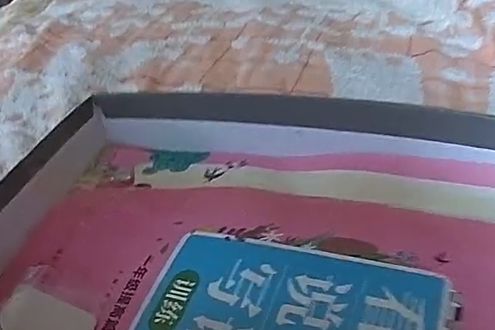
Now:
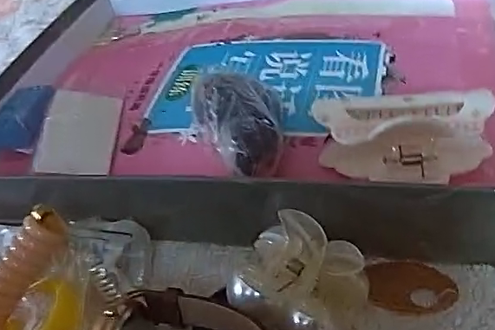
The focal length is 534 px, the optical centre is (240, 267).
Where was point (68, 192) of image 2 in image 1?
out of view
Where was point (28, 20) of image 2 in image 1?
[14, 114]
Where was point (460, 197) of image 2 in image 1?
out of view
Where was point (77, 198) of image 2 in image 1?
out of view
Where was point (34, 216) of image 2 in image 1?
out of view
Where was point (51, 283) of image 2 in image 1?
out of view
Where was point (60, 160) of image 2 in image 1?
out of view
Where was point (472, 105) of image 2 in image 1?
out of view
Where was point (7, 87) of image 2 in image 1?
out of view
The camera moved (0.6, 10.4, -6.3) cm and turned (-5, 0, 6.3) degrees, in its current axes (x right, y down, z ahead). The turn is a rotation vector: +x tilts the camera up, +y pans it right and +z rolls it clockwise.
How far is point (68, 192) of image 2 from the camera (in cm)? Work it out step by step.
In image 1: out of view, so can't triangulate
Depth ≈ 21.3 cm
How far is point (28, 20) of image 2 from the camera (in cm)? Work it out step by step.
In image 1: (14, 114)
Lens distortion: too large to triangulate
Depth ≈ 46.0 cm
